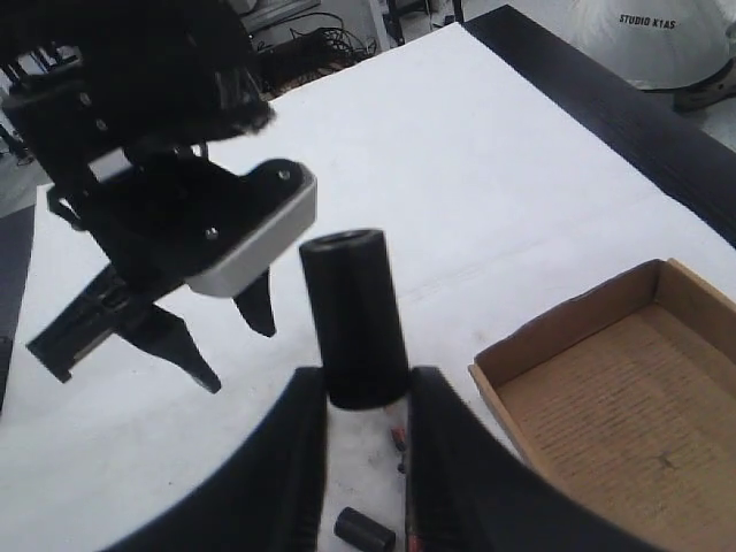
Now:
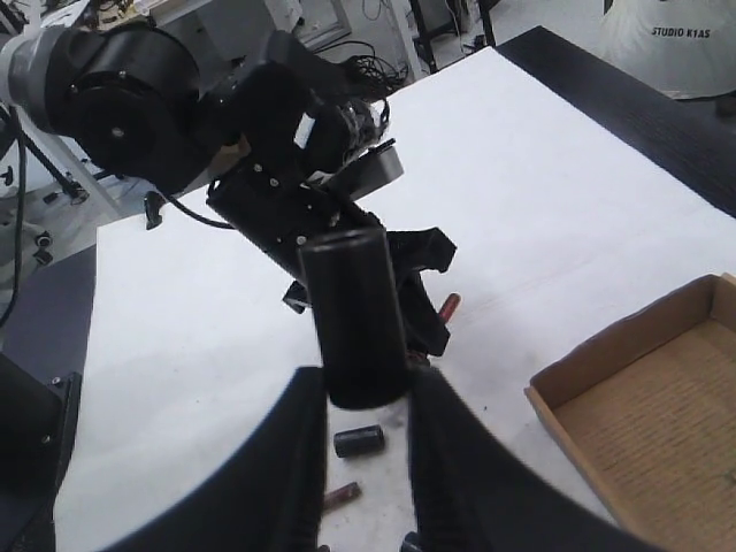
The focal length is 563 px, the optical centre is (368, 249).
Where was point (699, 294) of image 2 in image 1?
[644, 279]
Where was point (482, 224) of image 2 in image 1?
[438, 201]
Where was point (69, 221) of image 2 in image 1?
[15, 182]
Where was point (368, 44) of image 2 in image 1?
[337, 16]
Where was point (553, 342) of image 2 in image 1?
[501, 321]
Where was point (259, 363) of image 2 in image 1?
[202, 334]
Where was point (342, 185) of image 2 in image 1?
moved
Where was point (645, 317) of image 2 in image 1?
[591, 299]
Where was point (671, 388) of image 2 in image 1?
[611, 369]
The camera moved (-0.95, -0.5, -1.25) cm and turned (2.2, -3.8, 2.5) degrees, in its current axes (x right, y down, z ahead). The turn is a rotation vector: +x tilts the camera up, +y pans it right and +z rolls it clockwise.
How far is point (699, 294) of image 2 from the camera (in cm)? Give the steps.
In image 1: (644, 279)
Lens distortion: small
With the camera's turn undone = (644, 279) rotated by (-2.2, 3.8, -2.5) degrees = (694, 289)
Parallax in x = 694 - 699 = -5 px, too small to triangulate
Depth ~ 38.0 cm
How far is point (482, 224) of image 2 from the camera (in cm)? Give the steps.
In image 1: (438, 201)
Lens distortion: small
With the camera's turn undone = (438, 201) rotated by (-2.2, 3.8, -2.5) degrees = (474, 218)
Parallax in x = 474 - 482 = -8 px, too small to triangulate
Depth ~ 53.6 cm
